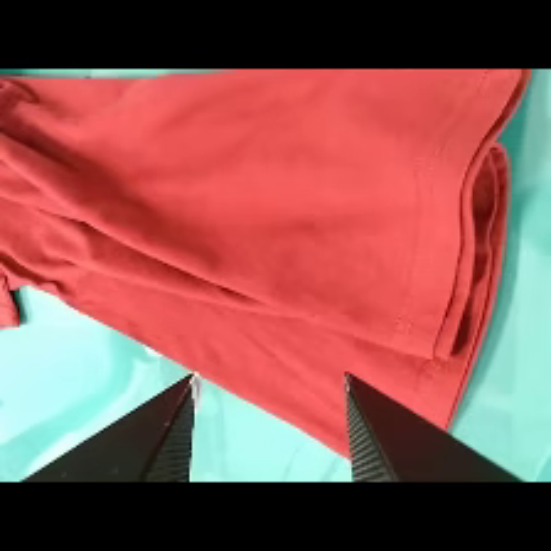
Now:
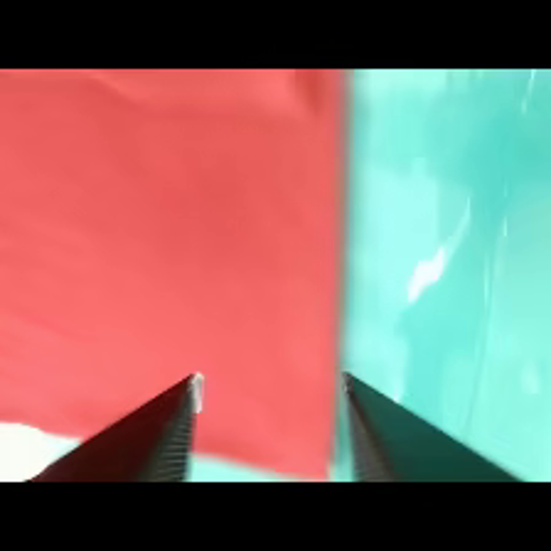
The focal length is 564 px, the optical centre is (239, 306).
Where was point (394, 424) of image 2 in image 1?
on the gripper
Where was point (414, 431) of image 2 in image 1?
on the gripper
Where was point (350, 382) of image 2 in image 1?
on the gripper
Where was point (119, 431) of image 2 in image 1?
on the gripper
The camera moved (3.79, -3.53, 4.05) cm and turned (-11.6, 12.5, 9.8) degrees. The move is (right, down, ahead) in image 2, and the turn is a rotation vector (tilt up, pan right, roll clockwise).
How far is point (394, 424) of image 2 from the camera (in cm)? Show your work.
Match in image 1: it moves with the camera, so can't triangulate
Estimated depth: about 12.7 cm
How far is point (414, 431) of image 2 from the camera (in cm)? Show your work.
Match in image 1: it moves with the camera, so can't triangulate
Estimated depth: about 12.3 cm
